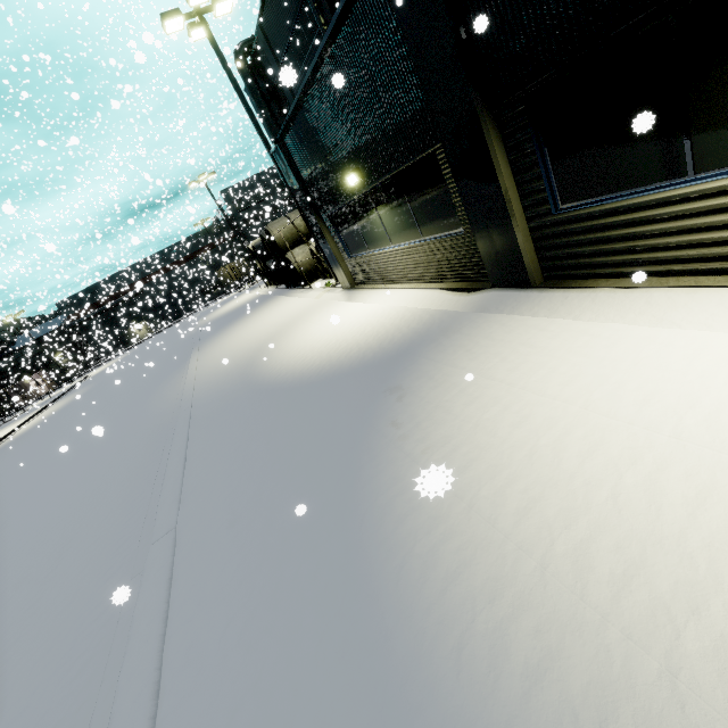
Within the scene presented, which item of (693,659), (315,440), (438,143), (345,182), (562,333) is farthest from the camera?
(345,182)

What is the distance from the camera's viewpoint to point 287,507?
12.0 ft

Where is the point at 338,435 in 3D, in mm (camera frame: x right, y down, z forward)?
(-309, 859, 4398)

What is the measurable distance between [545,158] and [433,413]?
3.68 m

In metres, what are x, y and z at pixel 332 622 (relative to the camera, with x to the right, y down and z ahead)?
(-0.21, 1.70, 2.39)

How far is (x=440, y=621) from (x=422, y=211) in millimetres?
7317

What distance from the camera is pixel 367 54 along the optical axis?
6.25 metres

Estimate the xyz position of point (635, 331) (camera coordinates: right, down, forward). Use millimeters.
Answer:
(2590, -309, 3475)

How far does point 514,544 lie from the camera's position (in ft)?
7.48

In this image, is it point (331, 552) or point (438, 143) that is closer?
point (331, 552)

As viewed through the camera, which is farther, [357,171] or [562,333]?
[357,171]

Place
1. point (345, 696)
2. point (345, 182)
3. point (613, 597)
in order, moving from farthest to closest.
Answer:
1. point (345, 182)
2. point (345, 696)
3. point (613, 597)

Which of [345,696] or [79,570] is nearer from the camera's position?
[345,696]

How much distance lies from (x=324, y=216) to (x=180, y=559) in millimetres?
10683

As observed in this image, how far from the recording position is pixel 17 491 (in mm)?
10867

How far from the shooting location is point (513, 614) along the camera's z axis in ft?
6.42

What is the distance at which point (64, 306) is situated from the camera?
57.9 m

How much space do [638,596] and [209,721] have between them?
8.37ft

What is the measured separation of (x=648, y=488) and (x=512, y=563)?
93cm

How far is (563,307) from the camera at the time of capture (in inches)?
190

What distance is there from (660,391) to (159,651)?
171 inches

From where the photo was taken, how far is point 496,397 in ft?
11.8

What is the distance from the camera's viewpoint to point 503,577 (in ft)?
7.04
